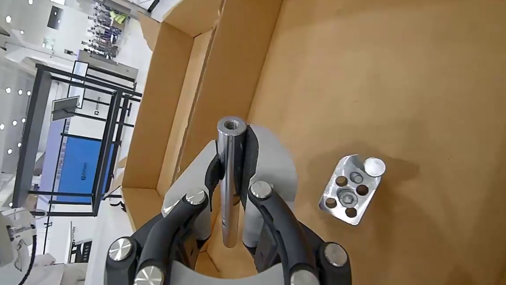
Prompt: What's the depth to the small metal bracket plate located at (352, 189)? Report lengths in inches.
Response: About 5 in.

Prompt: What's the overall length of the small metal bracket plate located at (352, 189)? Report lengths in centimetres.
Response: About 4 cm.

